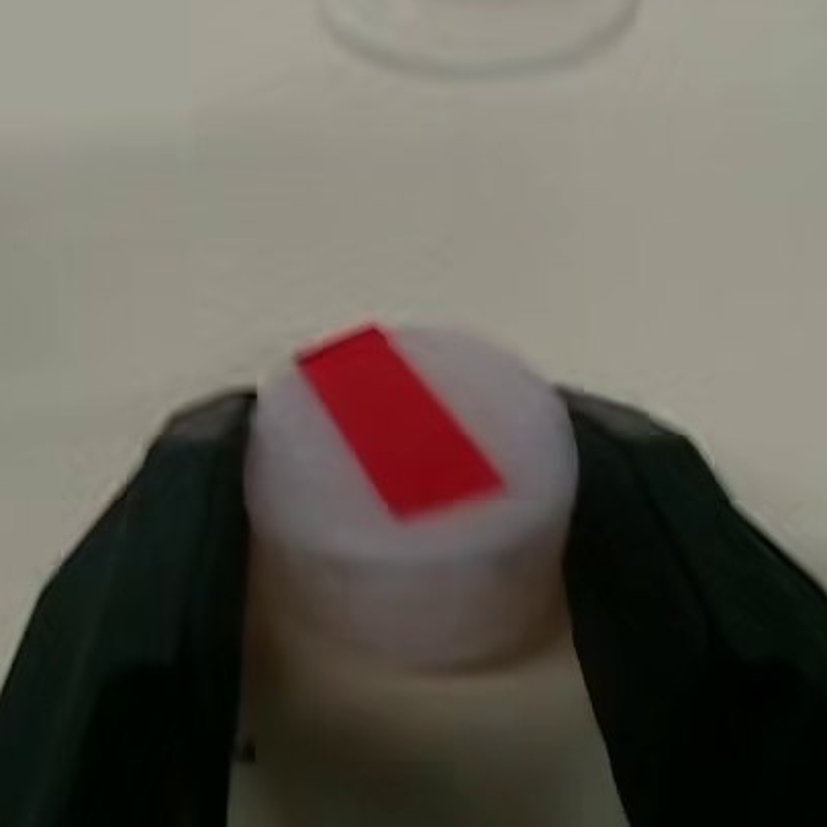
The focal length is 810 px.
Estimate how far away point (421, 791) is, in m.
0.074
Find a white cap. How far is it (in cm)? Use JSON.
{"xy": [409, 499], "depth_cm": 7.7}
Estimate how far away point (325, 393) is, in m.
0.088
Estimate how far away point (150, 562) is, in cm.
6.4
